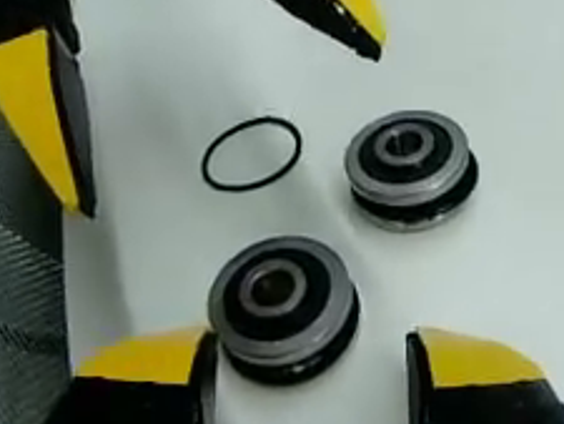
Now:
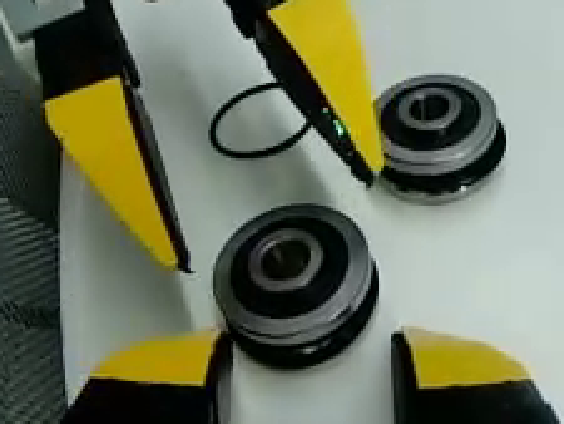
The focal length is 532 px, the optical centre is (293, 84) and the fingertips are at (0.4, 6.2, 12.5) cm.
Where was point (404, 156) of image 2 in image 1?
[381, 190]
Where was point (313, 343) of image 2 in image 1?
[301, 363]
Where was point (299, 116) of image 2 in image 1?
[284, 152]
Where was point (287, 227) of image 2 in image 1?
[273, 257]
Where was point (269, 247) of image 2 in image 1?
[258, 276]
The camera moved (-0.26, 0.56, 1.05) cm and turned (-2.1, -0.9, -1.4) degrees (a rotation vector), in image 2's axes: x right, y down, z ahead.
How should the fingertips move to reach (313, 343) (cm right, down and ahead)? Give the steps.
In image 1: (301, 363)
Lens distortion: too large to triangulate
Depth by eye ≈ 11.5 cm
Right of the camera ≈ 0.5 cm
Down from the camera ≈ 6.1 cm
From the fingertips = (right, down, depth) - fingertips = (0.5, 6.1, 11.5) - (0.4, 6.2, 12.5) = (0.1, -0.1, -1.0) cm
Between the fingers? yes
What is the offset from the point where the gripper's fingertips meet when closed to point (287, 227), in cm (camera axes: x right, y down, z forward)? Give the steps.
In image 1: (273, 257)
Lens distortion: small
Without the rotation = (273, 257) rotated by (2.1, 0.9, 1.4) degrees = (278, 235)
Disparity in x = 278 - 287 = -9 px, too small to triangulate
Depth by eye ≈ 13.9 cm
Right of the camera = (x - centre x) * depth / focal length = (287 - 293) * 13.9 / 532 = -0.2 cm
Down from the camera = (y - centre y) * depth / focal length = (227 - 84) * 13.9 / 532 = 3.7 cm
From the fingertips = (right, down, depth) - fingertips = (-0.2, 3.7, 13.9) - (0.4, 6.2, 12.5) = (-0.6, -2.5, 1.4) cm
Between the fingers? no
